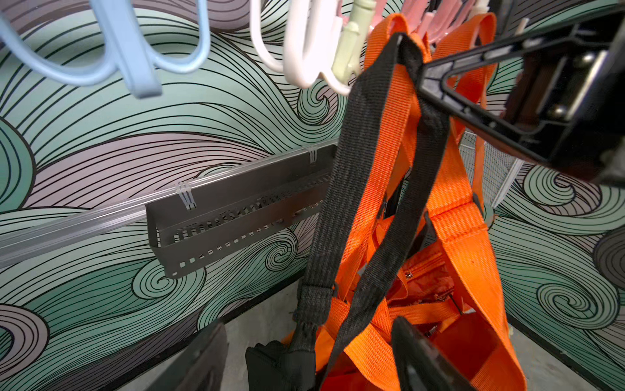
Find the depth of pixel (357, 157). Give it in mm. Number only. 151
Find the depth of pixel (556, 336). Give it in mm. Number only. 565
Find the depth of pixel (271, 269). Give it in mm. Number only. 679
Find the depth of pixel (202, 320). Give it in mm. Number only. 606
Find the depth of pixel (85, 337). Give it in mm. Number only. 448
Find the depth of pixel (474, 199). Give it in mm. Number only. 194
